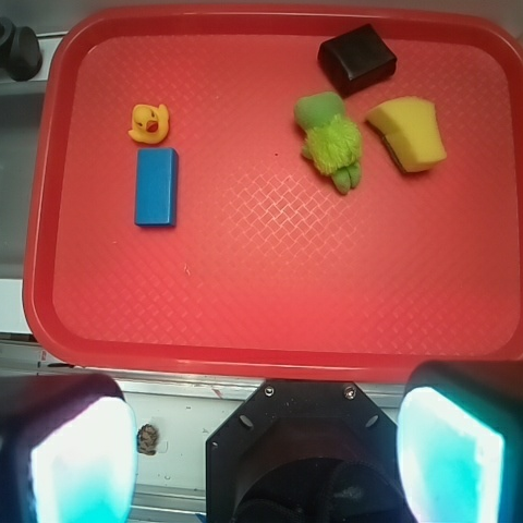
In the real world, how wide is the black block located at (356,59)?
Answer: Approx. 53 millimetres.
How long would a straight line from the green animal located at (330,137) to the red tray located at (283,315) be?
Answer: Approx. 139 millimetres.
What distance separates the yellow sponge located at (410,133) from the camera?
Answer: Approx. 262 millimetres.
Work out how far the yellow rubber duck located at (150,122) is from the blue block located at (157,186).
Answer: Approx. 51 millimetres.
